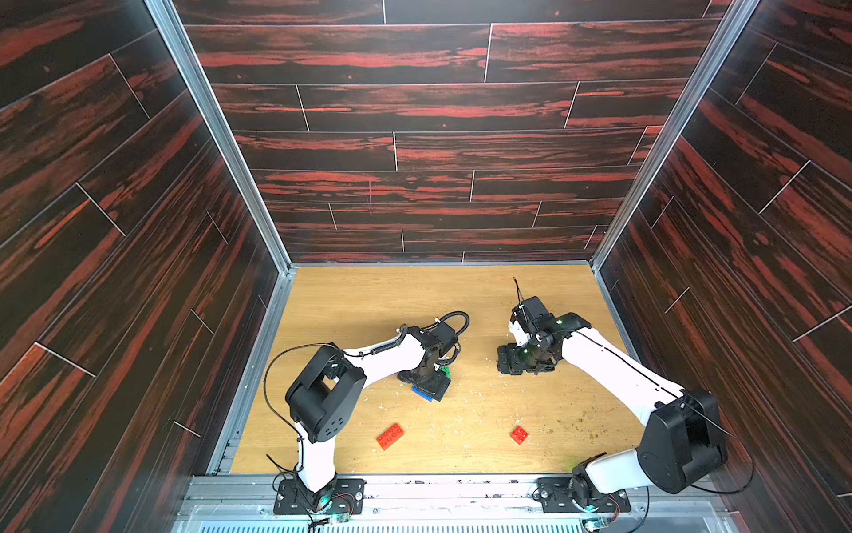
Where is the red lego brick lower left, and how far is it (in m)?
(392, 435), 0.829 m
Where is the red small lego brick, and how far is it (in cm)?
(519, 435), 82.6 cm
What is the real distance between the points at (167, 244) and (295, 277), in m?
0.509
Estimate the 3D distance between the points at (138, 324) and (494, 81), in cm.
91.0
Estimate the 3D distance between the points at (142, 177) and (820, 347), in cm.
127.1
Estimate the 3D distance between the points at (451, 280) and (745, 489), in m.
0.897
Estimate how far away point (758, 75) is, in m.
0.654
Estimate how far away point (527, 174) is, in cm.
96.4
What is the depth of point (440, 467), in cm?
79.7
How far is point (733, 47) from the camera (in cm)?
71.3
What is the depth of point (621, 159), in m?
0.941
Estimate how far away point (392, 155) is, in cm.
91.3
